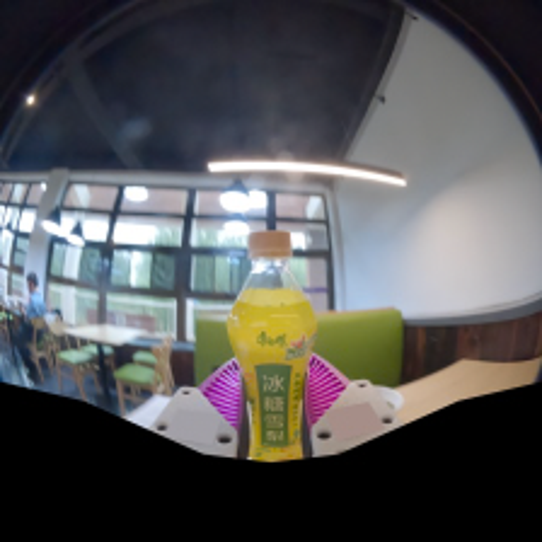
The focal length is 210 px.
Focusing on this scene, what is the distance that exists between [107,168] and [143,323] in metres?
2.545

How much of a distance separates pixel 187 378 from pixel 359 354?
2229mm

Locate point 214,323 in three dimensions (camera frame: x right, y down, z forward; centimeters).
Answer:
(-32.3, 29.5, 111.8)

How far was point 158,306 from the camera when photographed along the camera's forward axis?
267.8 centimetres

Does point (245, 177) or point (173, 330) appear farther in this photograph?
point (245, 177)

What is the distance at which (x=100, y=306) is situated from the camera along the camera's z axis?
2.301 metres

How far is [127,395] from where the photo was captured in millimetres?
1455

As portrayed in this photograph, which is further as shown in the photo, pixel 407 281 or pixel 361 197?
pixel 361 197

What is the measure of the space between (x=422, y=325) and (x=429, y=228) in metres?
0.683

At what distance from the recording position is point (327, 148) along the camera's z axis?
2442 mm

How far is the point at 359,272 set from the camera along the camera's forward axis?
8.044 feet

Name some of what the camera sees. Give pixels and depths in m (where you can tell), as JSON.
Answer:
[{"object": "bottle", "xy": [277, 339]}, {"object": "long ceiling light strip", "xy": [303, 168], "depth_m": 1.050}, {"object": "label", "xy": [277, 400]}, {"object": "green bench seat", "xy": [364, 344], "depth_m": 1.137}, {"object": "cap", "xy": [274, 243]}]

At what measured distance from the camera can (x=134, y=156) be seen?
2183mm

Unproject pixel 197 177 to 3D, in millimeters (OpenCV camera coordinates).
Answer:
(-1176, -1439, 2943)

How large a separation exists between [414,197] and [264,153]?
6.672 ft

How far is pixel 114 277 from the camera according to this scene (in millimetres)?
2498

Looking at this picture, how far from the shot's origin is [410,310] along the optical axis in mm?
1418

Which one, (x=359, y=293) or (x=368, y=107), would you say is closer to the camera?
(x=368, y=107)
